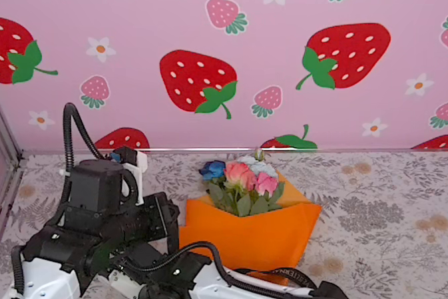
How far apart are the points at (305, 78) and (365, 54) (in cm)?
13.8
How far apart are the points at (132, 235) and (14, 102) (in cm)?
64.9
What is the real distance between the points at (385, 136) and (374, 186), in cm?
16.3
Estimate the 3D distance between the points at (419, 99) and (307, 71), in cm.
29.0
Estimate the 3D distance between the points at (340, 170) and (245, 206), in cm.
29.4
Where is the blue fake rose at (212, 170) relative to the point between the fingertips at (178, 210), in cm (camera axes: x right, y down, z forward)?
5.2, -8.6, 33.1
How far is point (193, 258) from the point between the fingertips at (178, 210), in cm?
10.0
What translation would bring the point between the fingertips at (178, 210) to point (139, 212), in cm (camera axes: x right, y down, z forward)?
-4.6, 0.1, -10.7
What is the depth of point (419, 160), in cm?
123.7
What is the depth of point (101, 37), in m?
1.041
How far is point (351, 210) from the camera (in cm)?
113.5
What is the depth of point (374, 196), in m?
1.157
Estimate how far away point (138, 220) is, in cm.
69.2
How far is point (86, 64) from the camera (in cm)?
108.3
